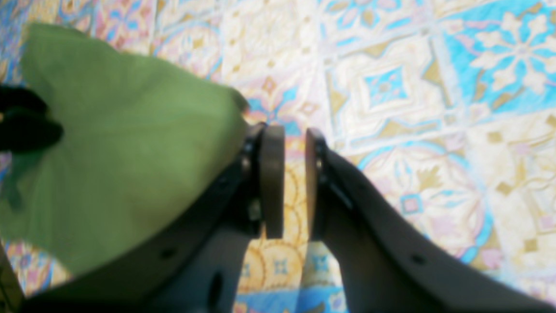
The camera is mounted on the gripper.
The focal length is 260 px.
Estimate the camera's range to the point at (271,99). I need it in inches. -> 8.7 inches
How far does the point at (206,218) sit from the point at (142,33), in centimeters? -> 30.0 centimeters
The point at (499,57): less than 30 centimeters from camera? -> yes
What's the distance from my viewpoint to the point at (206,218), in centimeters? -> 7.1 centimeters
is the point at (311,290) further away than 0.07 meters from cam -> yes
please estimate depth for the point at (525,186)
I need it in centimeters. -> 14.6 centimeters
